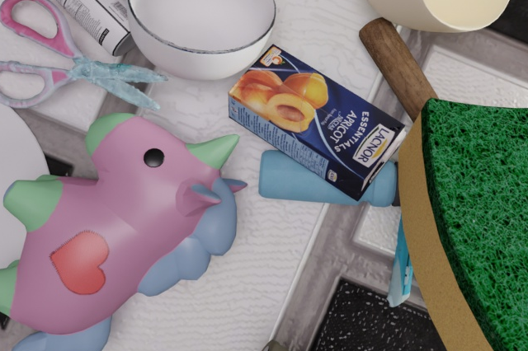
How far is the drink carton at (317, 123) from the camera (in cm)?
59.5
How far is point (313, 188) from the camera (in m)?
0.60
